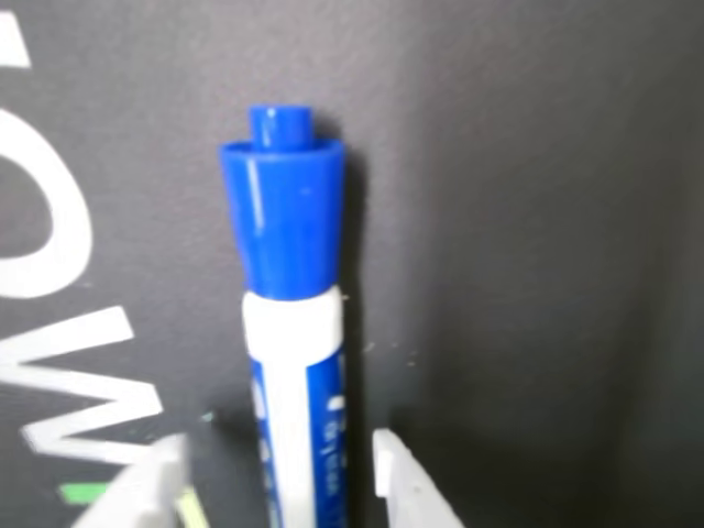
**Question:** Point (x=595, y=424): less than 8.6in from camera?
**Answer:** Yes

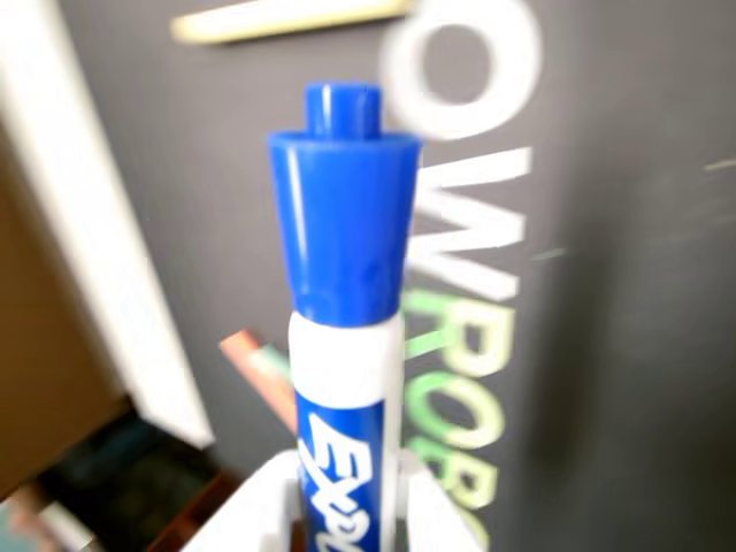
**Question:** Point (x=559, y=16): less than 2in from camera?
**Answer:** No

